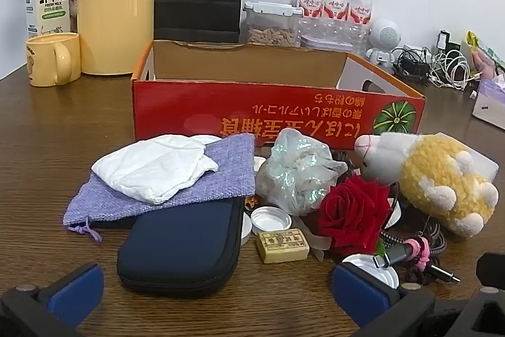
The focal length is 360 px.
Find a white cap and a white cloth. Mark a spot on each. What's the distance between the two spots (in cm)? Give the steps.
White cap: pixel (270, 218), depth ≈ 26.2 cm
White cloth: pixel (153, 168), depth ≈ 25.5 cm
Gap across the image ≈ 9.2 cm
Depth gap = 26.2 − 25.5 = 0.7 cm
Total distance = √(gap across the image² + depth gap²) = √(9.2² + 0.7²) = 9.2 cm
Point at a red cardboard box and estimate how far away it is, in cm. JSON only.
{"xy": [269, 105], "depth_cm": 34.8}
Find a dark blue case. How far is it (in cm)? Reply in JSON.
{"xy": [183, 245], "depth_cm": 20.0}
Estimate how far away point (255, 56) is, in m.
0.541
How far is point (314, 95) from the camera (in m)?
0.346
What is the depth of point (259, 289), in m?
0.214
